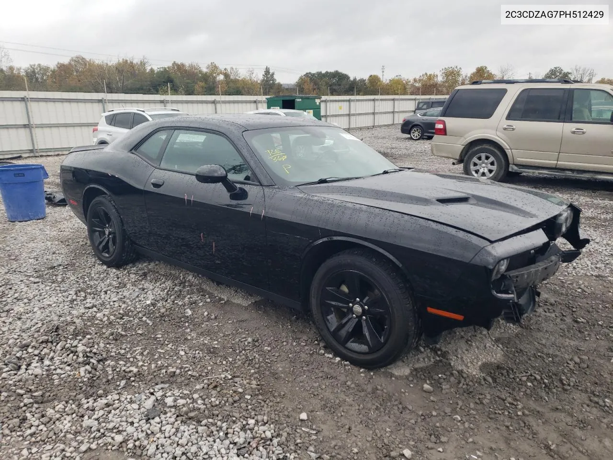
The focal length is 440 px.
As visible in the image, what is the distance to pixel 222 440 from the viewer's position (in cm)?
233

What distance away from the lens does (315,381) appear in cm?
283

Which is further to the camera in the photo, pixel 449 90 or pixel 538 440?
pixel 449 90

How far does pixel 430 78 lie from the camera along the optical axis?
168ft

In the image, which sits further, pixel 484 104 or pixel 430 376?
pixel 484 104

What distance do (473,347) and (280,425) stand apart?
4.96 ft

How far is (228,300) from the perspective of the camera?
13.0 ft

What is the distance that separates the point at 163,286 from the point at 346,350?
2135mm

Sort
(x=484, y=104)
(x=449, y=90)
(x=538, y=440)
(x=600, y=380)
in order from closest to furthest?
(x=538, y=440)
(x=600, y=380)
(x=484, y=104)
(x=449, y=90)

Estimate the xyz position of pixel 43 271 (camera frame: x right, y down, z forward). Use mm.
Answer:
(-2782, 439, 4688)

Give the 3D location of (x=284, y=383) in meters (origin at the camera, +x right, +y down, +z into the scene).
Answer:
(-0.14, 0.97, 2.81)

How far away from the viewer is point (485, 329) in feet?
11.0

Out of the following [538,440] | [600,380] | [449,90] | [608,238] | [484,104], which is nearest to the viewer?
[538,440]

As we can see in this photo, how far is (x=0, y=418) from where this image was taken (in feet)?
8.25

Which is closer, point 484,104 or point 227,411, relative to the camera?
point 227,411

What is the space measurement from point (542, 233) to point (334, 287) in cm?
136

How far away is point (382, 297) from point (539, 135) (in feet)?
23.1

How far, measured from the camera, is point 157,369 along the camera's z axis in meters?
2.97

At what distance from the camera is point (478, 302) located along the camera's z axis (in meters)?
2.42

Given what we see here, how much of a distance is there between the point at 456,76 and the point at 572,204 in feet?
161

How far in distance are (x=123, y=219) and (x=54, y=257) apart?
1.34m

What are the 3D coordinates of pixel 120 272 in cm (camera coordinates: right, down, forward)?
(-195, 44, 464)

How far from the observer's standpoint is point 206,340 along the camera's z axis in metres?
3.31
